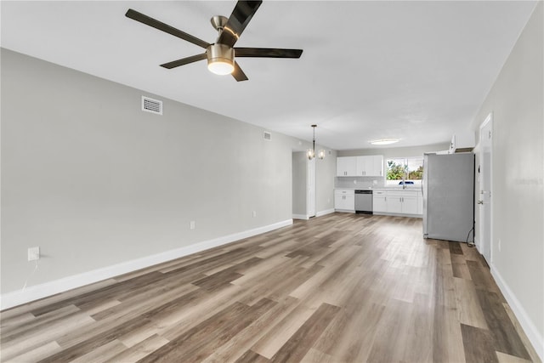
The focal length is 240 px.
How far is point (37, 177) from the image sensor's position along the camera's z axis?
254 centimetres

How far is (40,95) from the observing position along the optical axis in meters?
2.56

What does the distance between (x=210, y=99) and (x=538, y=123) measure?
11.8 ft

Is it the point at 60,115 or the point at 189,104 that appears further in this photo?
the point at 189,104

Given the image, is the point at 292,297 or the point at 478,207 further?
the point at 478,207

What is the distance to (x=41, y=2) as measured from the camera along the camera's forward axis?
1757 millimetres

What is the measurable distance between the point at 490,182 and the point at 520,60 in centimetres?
197

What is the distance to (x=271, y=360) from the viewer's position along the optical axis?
1.64 metres

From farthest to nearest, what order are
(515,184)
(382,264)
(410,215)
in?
(410,215) → (382,264) → (515,184)

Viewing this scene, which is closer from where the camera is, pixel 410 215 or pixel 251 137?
pixel 251 137

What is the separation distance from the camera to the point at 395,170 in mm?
8953

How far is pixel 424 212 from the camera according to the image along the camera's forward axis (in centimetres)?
505

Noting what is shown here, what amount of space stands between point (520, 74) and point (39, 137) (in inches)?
182

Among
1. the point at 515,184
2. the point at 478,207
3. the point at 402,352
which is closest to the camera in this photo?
the point at 402,352

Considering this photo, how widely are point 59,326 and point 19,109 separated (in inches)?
82.9

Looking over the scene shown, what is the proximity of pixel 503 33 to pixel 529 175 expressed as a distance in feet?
4.00

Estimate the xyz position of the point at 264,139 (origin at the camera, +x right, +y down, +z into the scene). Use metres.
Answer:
(-0.17, -0.97, 5.71)

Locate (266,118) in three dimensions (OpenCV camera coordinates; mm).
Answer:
(-110, -1254, 4875)

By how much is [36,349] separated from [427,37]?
396 cm

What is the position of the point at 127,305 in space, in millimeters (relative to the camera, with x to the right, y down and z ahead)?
(-1414, 1211, 2387)

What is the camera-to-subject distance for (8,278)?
2354 mm

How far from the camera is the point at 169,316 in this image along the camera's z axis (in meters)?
2.18

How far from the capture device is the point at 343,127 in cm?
563
